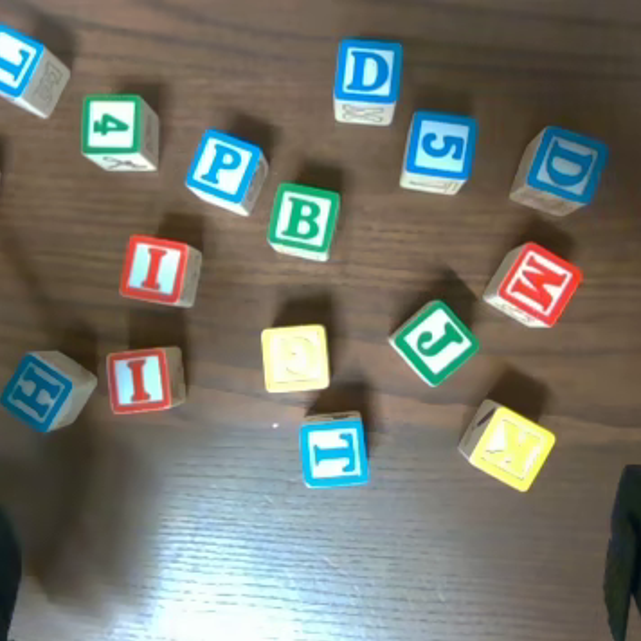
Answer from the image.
If the box drawn around the green-edged cube near (433, 341) is expanded until it covers the yellow-faced cube near (296, 370) too, which vertical edge of the box stays where it was, the left or right one?
right
Placing a thin print of this photo face up on a lightbox and looking down, which side would the green-edged cube near (433, 341) appear on: left or right?
right
